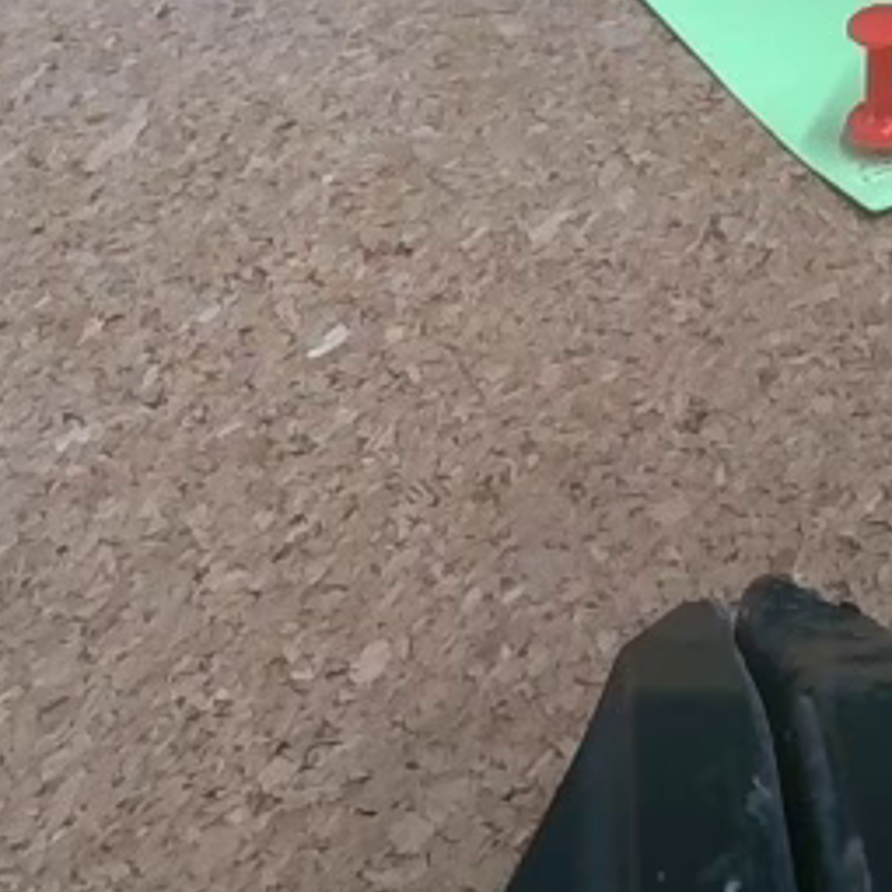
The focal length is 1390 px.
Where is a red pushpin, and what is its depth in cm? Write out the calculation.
Position in the image: (883, 124)
Opposite edges: (883, 5), (883, 152)
Size in pixels = 152 - 5 = 147 px
Actual size ≈ 1.4 cm
Depth = focal length · actual size / size in pixels = 1390 · 1.4 / 147 = 13.2 cm
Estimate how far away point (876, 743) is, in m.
0.07
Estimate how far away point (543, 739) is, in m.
0.10
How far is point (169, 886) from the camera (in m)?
0.10
